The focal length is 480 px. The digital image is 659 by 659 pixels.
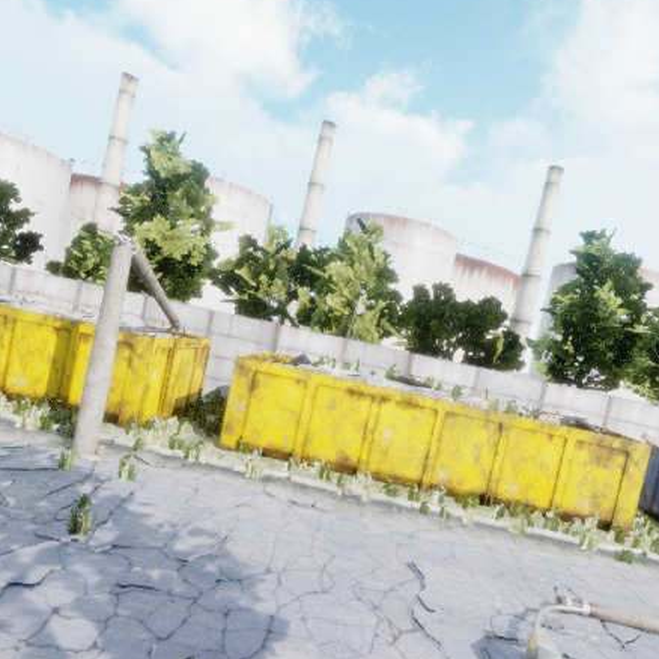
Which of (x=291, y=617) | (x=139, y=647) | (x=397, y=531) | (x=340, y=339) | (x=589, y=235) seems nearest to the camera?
(x=139, y=647)

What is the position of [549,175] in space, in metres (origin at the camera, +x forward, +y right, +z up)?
(49.21, 22.72, 15.70)

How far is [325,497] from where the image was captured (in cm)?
1101

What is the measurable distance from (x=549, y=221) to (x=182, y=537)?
50.2 meters

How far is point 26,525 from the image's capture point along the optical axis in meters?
7.30

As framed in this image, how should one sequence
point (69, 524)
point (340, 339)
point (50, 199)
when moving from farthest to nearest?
point (50, 199)
point (340, 339)
point (69, 524)

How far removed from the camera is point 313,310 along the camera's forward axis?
22.7 m

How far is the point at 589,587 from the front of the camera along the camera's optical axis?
8.73 m

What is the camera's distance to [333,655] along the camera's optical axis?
5503 millimetres

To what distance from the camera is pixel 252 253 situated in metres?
22.9

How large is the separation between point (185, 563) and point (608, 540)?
35.5ft

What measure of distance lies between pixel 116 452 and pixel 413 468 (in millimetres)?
7540

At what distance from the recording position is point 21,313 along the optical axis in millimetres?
13938

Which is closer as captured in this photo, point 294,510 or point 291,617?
point 291,617

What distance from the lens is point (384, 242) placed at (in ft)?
165

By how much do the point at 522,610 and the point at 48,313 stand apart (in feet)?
48.3

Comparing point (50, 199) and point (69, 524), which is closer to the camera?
point (69, 524)

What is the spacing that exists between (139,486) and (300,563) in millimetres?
3898

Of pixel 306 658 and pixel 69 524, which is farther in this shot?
pixel 69 524

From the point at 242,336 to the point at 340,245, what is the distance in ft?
20.3

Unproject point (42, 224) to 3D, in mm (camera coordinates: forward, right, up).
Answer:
(58678, -32744, 11796)

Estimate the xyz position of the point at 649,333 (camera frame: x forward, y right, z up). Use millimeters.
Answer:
(22707, 15733, -206)

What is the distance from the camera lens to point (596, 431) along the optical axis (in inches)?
532
